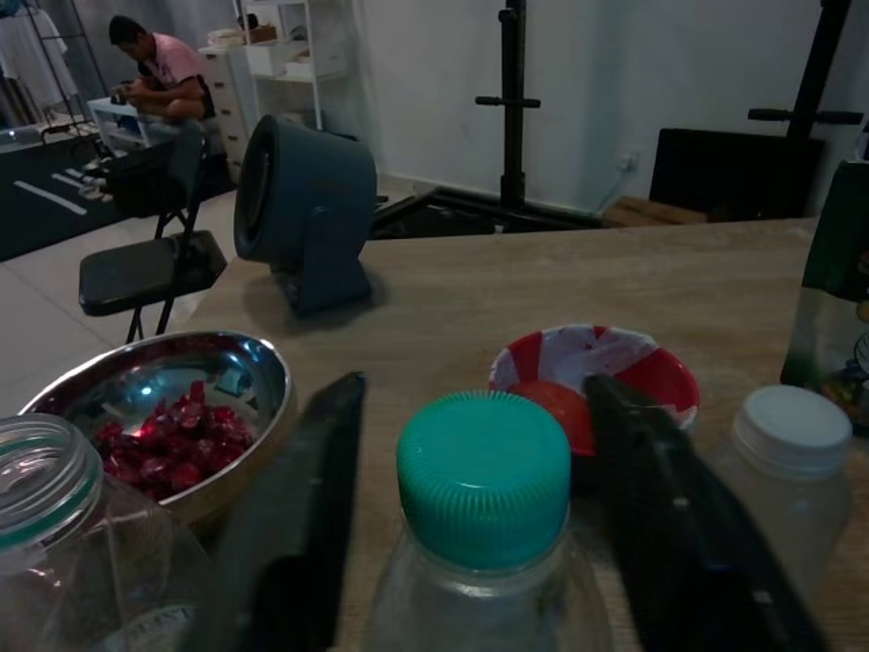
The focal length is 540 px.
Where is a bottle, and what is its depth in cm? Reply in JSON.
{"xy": [486, 571], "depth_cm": 8.9}
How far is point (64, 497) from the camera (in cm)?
13.1
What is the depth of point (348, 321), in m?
0.528
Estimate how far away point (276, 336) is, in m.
0.516
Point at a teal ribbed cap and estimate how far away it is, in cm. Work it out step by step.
Location: (484, 455)
Edges: (483, 393), (483, 568)
Size in pixels = 568 − 393 = 175 px
True size ≈ 2.9 cm
Distance = focal length × true size / size in pixels = 540 × 2.9 / 175 = 8.9 cm
